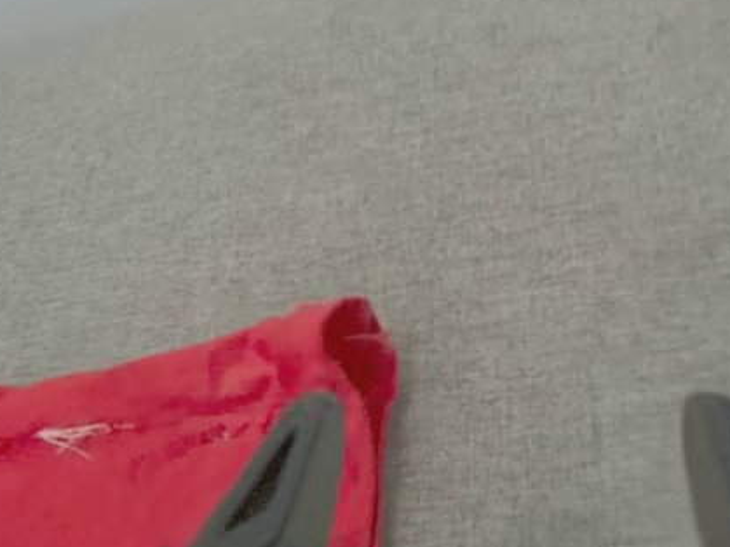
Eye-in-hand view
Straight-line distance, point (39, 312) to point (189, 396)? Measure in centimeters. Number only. 7.3
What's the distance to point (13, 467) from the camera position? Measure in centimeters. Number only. 20.6
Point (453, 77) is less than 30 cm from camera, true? Yes.
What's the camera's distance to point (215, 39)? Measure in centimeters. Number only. 33.1
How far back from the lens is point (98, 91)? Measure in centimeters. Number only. 33.3
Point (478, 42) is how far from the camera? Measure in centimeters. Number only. 26.2
